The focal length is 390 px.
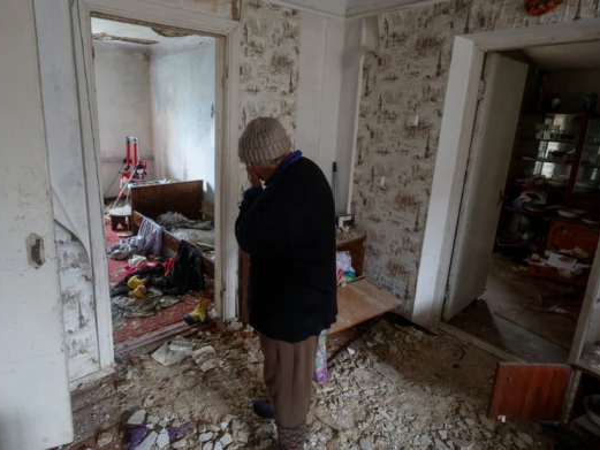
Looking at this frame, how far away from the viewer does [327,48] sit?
2999 millimetres

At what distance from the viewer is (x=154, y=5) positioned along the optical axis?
208 centimetres

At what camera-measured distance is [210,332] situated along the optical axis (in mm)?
2833

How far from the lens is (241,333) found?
2.81 m

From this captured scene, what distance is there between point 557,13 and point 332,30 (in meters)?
1.46

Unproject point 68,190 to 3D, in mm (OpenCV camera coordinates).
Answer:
(-1205, -180, 1999)

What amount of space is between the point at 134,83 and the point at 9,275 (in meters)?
5.97

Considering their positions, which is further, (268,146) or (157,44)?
(157,44)

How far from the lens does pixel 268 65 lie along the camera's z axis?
2663 mm

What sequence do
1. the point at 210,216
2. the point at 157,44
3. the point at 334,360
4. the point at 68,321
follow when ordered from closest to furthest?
the point at 68,321 → the point at 334,360 → the point at 210,216 → the point at 157,44

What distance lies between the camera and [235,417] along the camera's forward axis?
2.09m

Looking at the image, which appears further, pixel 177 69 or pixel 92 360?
pixel 177 69

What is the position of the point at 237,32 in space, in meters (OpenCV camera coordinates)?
(-0.39, -1.21, 2.46)

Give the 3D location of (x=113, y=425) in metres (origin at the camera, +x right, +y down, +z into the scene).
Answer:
(-0.97, 1.04, 2.00)

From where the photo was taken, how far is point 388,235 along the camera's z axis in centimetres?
309

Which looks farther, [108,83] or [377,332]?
[108,83]

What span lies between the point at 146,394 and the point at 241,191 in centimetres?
140

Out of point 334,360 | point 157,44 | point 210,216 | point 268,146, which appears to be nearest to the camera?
point 268,146

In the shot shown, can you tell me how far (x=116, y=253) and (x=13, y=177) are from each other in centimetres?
296

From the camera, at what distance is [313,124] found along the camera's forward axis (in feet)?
10.2

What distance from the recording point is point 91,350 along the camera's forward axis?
2.30 metres

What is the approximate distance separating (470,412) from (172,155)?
5655mm

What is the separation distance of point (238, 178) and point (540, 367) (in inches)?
80.8
